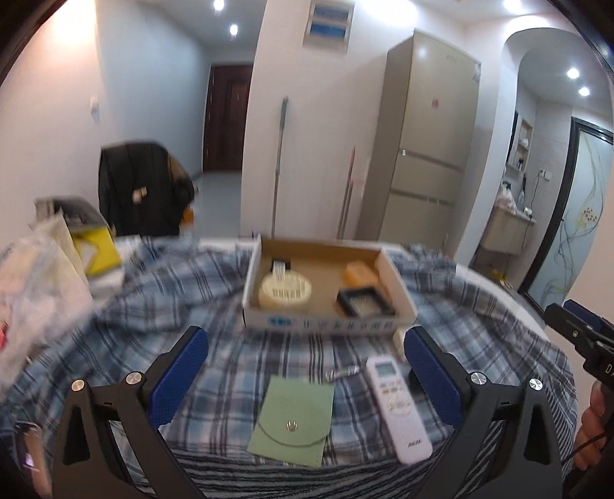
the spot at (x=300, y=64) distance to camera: 123.1 cm
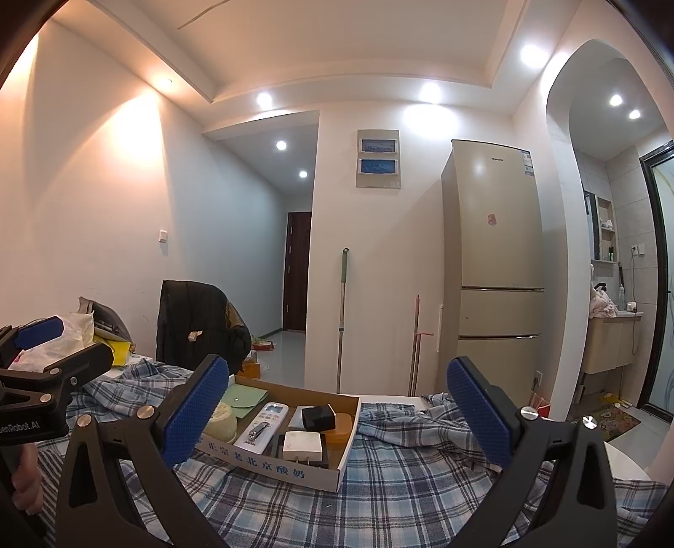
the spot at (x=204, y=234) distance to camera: 241.4 cm
